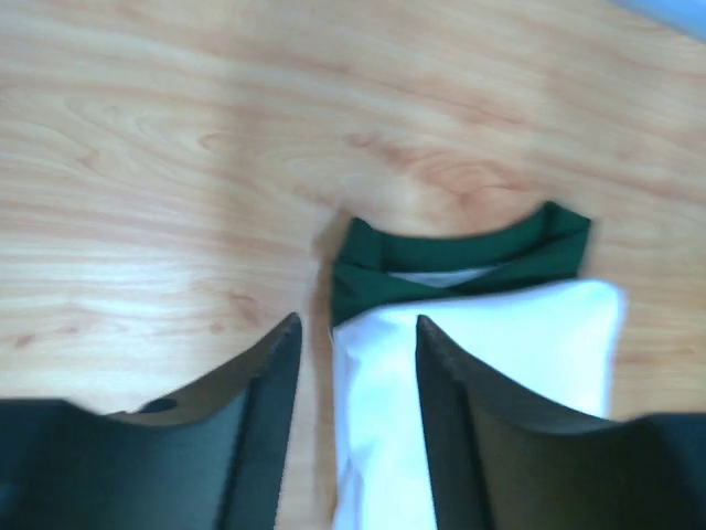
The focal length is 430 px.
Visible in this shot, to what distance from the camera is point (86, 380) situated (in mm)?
239

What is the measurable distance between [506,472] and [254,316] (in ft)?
0.723

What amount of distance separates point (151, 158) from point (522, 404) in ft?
0.730

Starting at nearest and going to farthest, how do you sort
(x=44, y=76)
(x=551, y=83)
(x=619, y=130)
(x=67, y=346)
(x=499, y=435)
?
(x=499, y=435)
(x=44, y=76)
(x=67, y=346)
(x=551, y=83)
(x=619, y=130)

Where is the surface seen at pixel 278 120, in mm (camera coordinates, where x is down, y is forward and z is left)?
(-84, 244, 47)

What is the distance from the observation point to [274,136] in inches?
9.64

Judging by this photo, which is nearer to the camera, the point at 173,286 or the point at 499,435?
the point at 499,435

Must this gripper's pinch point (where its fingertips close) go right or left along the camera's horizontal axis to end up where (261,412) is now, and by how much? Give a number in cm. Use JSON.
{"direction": "left", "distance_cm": 2.0}

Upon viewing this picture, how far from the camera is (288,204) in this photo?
0.255m

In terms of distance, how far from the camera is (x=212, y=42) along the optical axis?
0.741ft

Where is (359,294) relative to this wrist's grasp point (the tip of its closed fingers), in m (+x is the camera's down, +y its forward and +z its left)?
(-0.005, 0.101, 0.000)

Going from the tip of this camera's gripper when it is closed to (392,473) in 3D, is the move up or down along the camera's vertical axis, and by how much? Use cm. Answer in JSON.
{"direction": "down", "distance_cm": 10.2}

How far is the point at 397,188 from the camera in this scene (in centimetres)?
27.4

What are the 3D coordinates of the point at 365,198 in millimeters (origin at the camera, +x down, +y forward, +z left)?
(-44, 269, -3)

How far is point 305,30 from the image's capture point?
23.9 centimetres

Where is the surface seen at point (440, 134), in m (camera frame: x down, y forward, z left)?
(-0.086, 0.276, -0.051)

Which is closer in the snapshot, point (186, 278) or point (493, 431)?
point (493, 431)

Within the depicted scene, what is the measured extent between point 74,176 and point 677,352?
48.6 centimetres

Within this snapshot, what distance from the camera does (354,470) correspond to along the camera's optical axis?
247 millimetres

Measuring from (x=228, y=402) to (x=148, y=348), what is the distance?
198 mm

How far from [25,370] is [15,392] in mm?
13

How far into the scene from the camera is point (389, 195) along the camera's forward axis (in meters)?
0.274

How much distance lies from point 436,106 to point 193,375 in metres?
0.224

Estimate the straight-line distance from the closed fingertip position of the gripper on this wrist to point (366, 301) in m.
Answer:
0.102

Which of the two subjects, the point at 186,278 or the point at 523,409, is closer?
the point at 523,409

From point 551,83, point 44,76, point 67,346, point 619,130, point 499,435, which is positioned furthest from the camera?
point 619,130

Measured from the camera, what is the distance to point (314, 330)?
276mm
